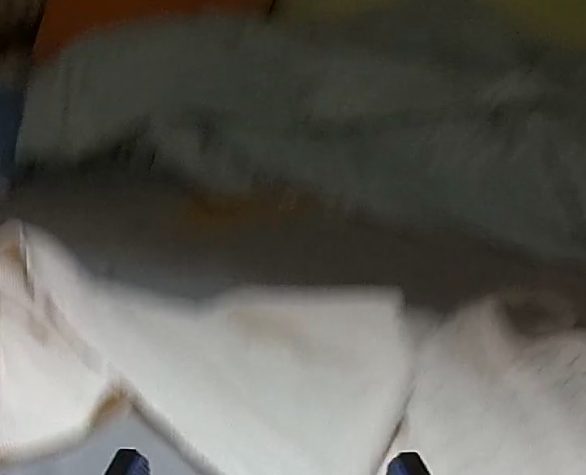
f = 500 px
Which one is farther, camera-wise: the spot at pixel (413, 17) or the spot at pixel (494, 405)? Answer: the spot at pixel (413, 17)
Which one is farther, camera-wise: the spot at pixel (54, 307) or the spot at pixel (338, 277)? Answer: the spot at pixel (338, 277)
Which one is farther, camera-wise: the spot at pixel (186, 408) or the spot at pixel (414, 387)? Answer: the spot at pixel (414, 387)
